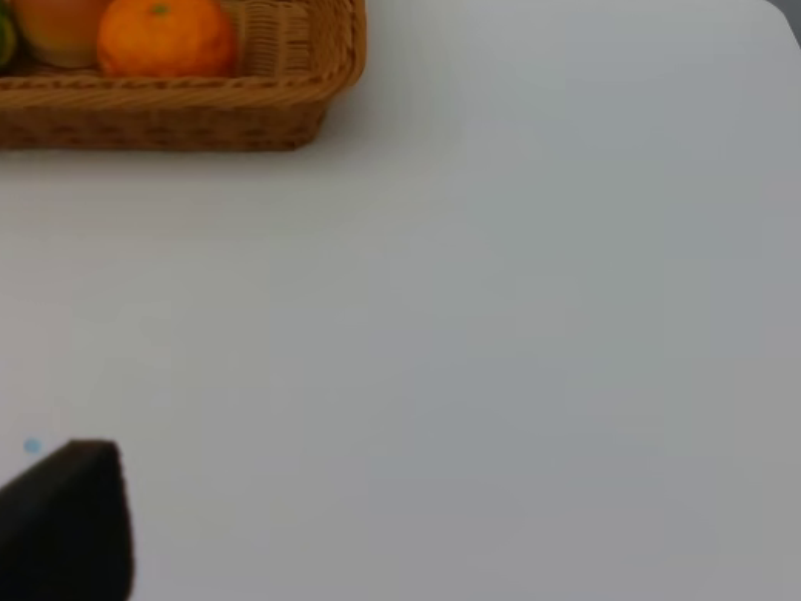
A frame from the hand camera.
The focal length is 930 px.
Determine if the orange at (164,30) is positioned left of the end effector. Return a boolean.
true
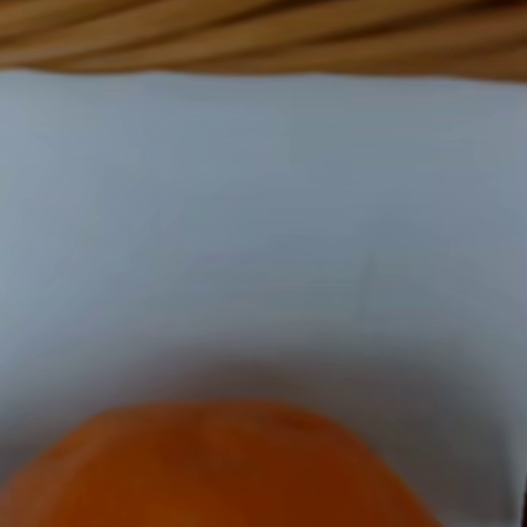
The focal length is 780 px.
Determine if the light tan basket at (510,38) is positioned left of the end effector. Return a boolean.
false
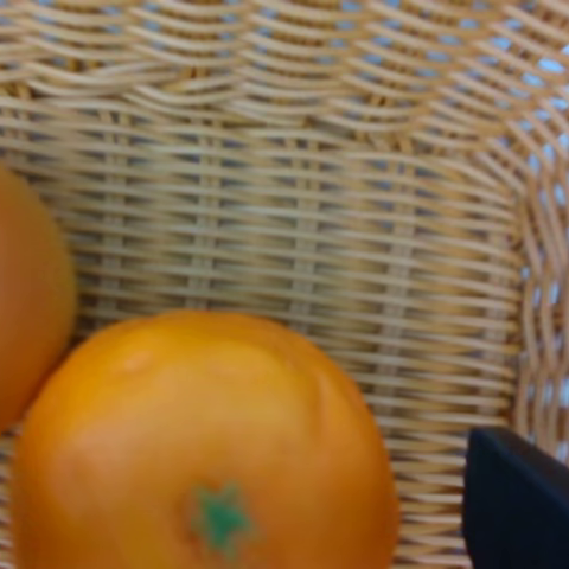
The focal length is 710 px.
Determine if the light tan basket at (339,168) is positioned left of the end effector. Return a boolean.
false
